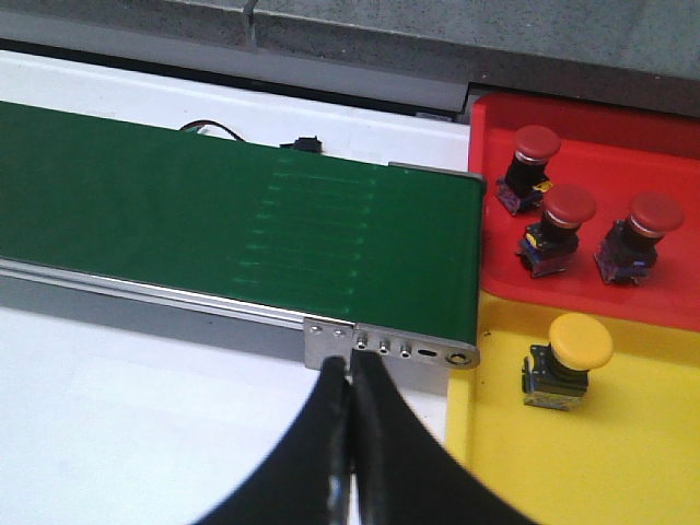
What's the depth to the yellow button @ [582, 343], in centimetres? Looks like 33.0 centimetres.
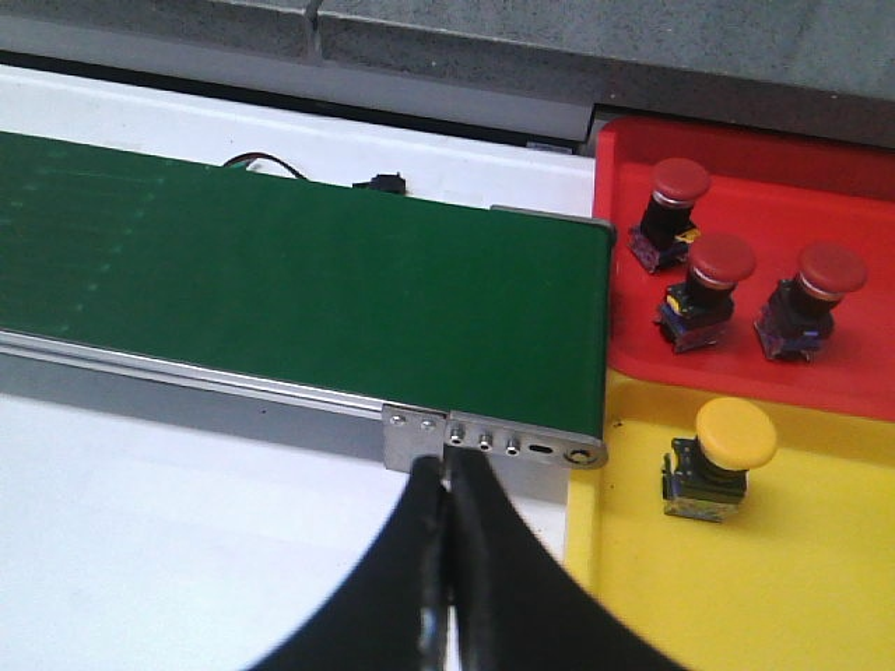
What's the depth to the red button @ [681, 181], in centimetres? Looks like 44.4 centimetres.
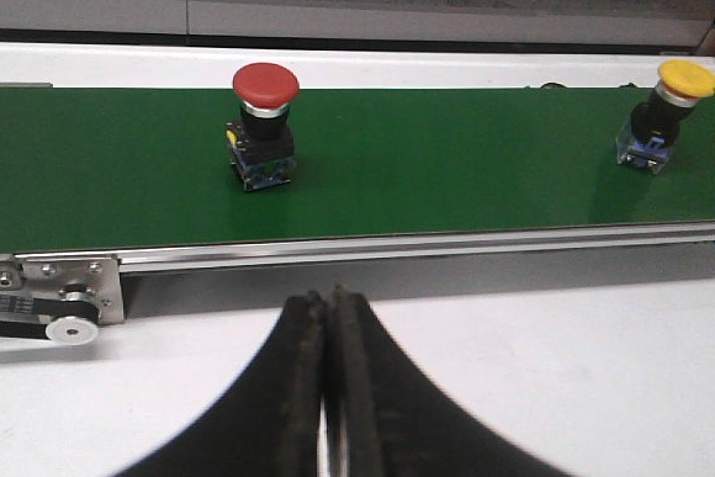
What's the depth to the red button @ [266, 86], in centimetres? Looks like 34.3 centimetres.
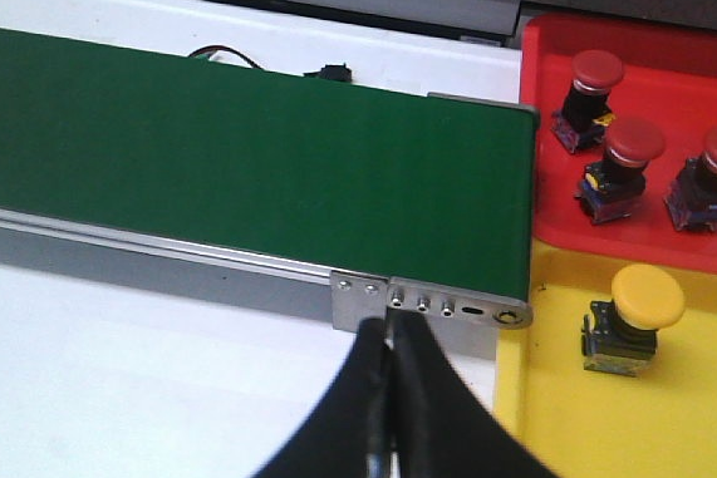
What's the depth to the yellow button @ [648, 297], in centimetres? Looks like 33.1 centimetres.
